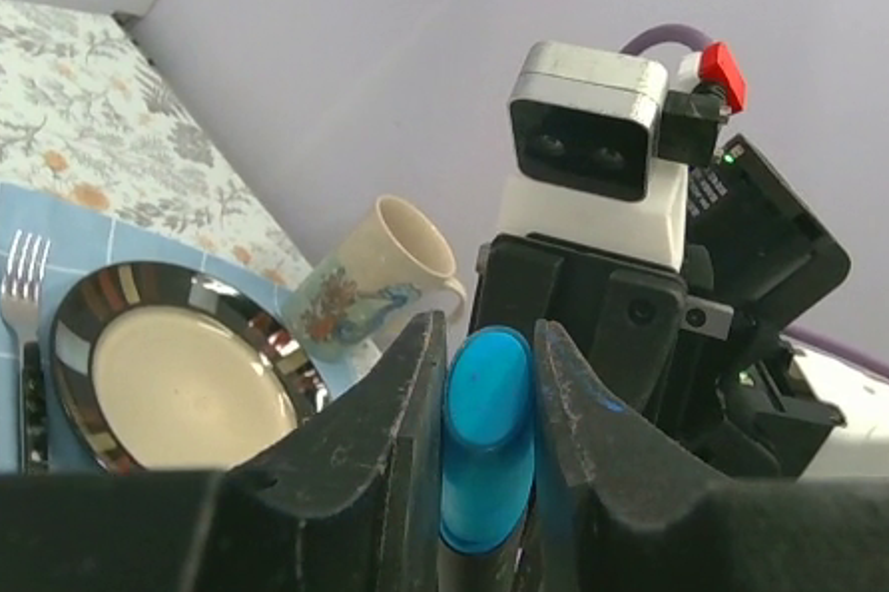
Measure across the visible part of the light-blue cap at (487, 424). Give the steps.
Real size: about 3.8 cm
Endpoints: (487, 329), (487, 551)
Apparent size = 551 - 329 = 222 px
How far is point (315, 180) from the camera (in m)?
0.847
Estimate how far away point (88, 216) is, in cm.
56.3
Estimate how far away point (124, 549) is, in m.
0.032
